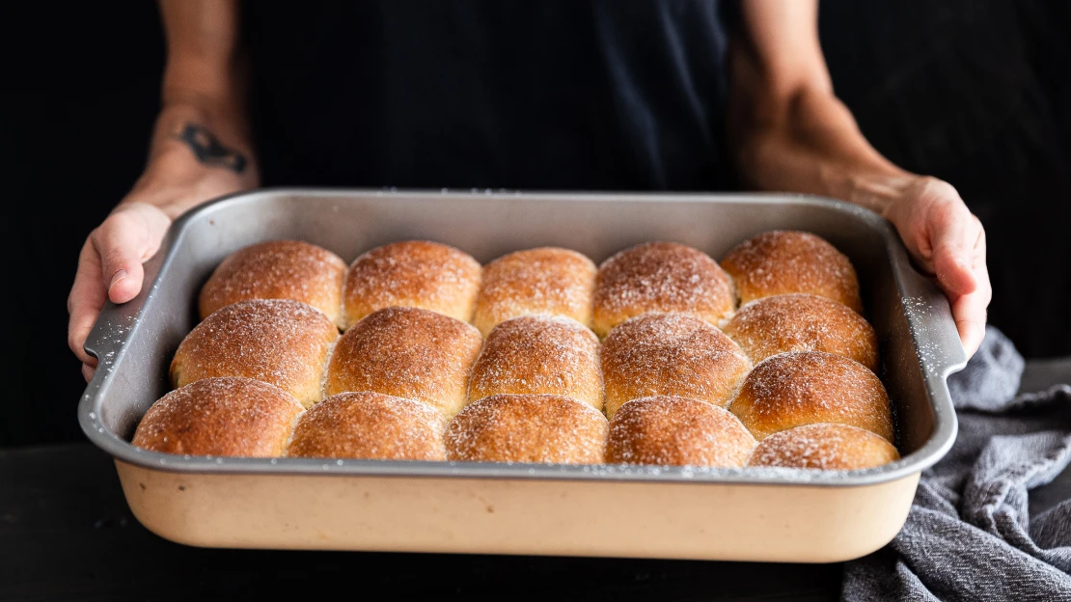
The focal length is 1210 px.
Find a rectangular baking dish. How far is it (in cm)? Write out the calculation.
Pixel: (522, 492)
Endpoints: (85, 396), (946, 401)
Apparent size = √((946 − 85)² + (401 − 396)²) = 861 px
Real size ≈ 36.2 cm
Depth = focal length × real size ÷ apparent size = 1210 × 36.2 ÷ 861 = 50.9 cm
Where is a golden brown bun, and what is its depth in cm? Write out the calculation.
Pixel: (221, 420)
Endpoints: (137, 426), (300, 411)
Apparent size = √((300 − 137)² + (426 − 411)²) = 164 px
Real size ≈ 7.4 cm
Depth = focal length × real size ÷ apparent size = 1210 × 7.4 ÷ 164 = 54.6 cm
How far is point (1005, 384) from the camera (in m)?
0.722
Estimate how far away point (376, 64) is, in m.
0.794
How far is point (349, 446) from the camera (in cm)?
53.7
